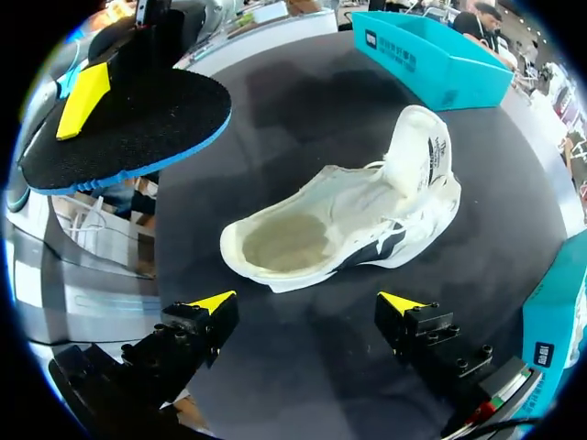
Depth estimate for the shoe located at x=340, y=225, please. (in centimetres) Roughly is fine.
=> 22 cm
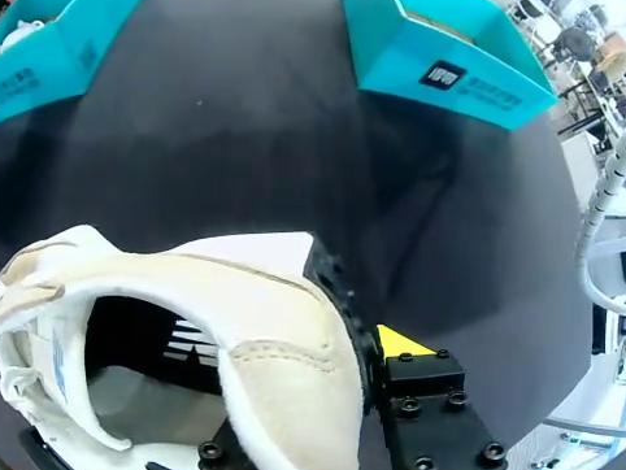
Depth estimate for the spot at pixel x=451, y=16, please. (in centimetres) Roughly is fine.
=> 42 cm
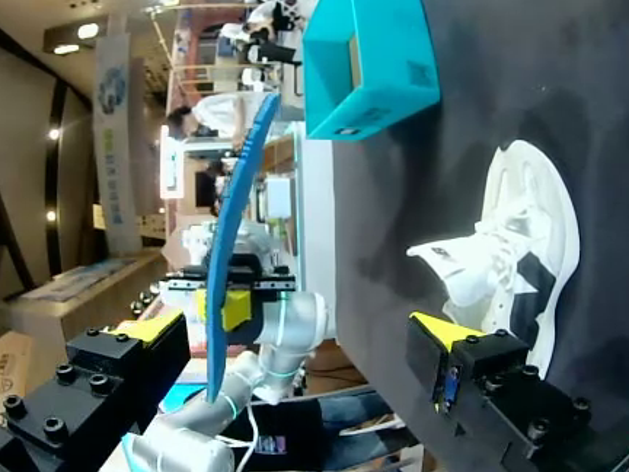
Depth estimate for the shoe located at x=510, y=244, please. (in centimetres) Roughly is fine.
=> 24 cm
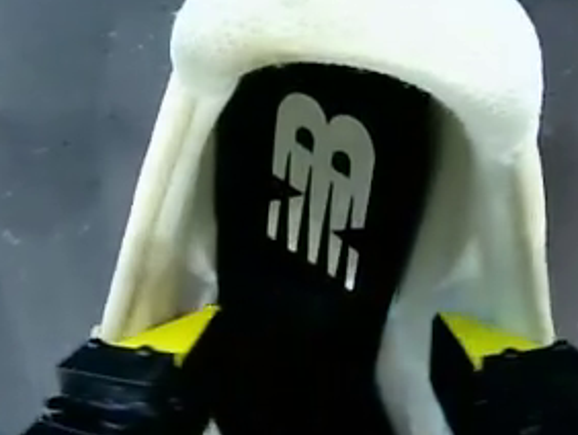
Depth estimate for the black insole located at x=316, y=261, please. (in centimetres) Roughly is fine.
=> 13 cm
